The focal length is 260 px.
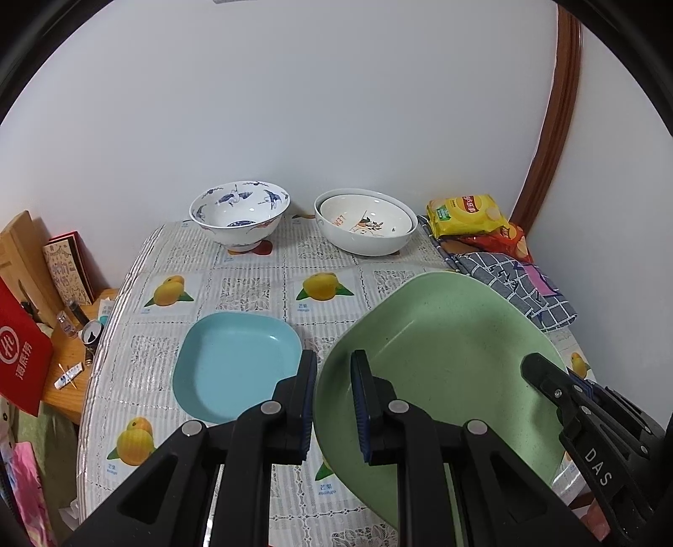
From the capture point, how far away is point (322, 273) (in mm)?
421

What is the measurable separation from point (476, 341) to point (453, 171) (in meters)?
0.546

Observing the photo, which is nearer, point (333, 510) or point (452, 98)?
point (333, 510)

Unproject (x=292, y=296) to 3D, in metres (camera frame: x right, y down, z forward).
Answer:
(-0.059, 0.004, 0.382)

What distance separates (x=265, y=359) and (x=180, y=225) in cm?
38.8

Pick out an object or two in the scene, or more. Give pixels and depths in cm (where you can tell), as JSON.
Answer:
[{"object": "table", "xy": [252, 286], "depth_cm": 38.8}, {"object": "blue-patterned bowl", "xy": [239, 214], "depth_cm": 48.7}, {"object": "blue plate", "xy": [236, 366], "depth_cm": 28.4}, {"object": "green plate", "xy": [445, 358], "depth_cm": 14.8}, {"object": "red bag", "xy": [18, 358]}]

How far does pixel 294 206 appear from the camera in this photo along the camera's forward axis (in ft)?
1.792

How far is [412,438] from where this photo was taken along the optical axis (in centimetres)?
6.3

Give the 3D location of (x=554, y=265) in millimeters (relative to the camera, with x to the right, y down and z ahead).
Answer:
(641, -80, 541)

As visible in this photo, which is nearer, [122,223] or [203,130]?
[203,130]

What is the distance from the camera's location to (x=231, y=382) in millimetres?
269

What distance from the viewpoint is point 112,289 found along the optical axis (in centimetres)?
56.2

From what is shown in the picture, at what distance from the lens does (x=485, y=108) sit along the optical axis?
1.372 feet

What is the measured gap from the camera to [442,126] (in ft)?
1.499

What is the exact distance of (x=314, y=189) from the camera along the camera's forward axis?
1.738ft

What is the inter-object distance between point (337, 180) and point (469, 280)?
1.456 feet

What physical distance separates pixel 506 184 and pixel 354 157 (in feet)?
1.516

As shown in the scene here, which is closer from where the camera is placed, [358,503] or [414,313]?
[414,313]
